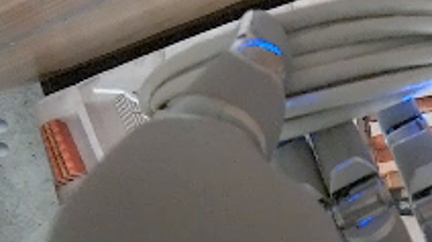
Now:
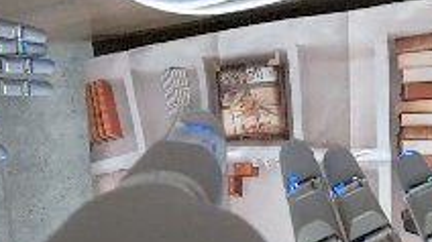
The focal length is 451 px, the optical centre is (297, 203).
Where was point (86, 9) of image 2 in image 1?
[27, 49]
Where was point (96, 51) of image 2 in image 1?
[46, 90]
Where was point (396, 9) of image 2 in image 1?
out of view
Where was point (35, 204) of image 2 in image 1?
out of view
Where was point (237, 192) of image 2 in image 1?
hidden
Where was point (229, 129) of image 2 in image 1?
hidden
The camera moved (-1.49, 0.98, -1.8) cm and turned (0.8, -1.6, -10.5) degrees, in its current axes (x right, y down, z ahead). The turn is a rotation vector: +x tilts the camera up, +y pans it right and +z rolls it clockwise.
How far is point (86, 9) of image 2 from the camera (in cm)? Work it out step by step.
Match in image 1: (27, 49)
Lens distortion: small, but non-square pixels can throw off triangulation
Depth ~ 65.7 cm
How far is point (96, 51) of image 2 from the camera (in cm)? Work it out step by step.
Match in image 1: (46, 90)
Lens distortion: small, but non-square pixels can throw off triangulation
Depth ~ 92.6 cm
